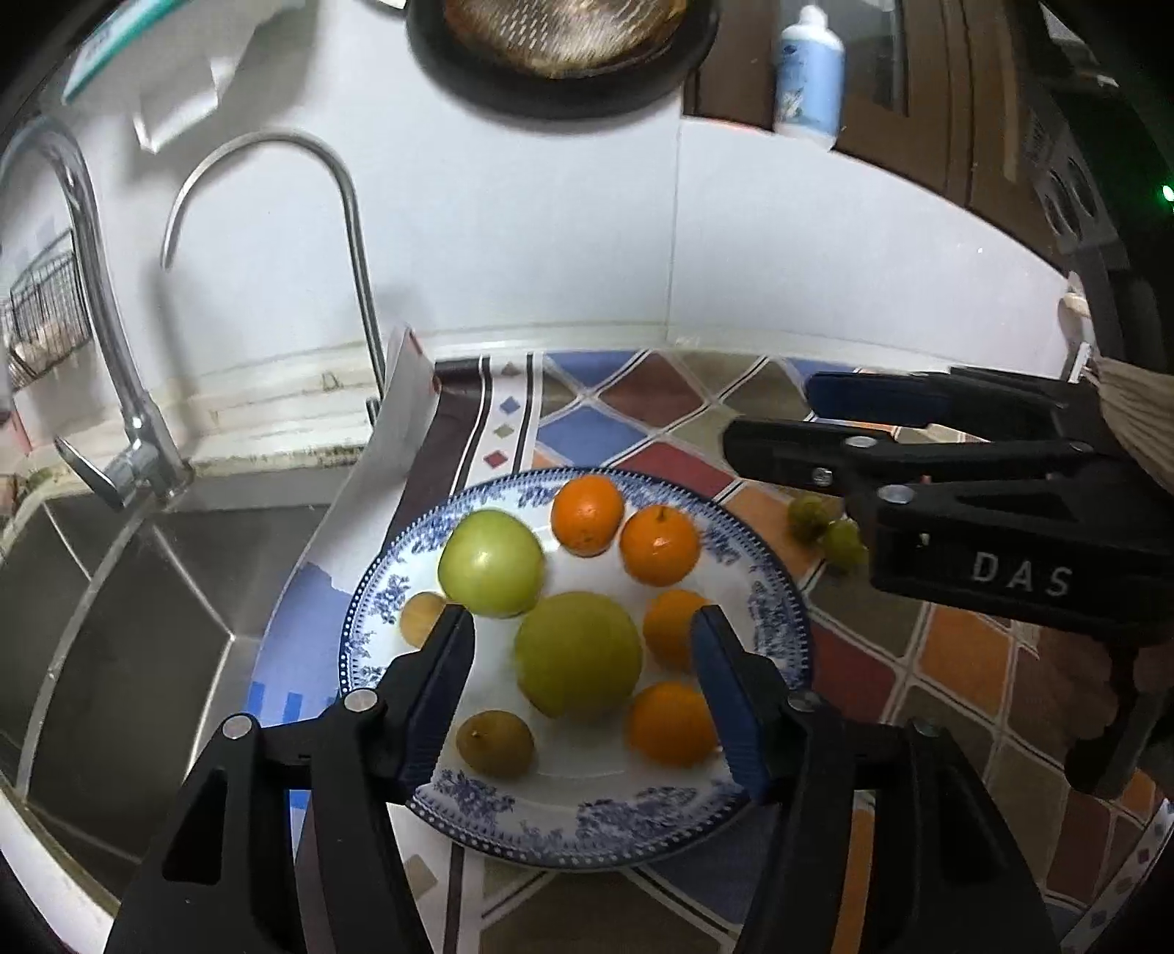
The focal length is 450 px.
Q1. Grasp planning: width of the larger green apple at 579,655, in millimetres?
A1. 47 mm

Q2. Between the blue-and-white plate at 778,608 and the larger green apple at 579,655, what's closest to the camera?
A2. the larger green apple

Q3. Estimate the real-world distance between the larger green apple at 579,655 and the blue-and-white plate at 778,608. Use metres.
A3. 0.110 m

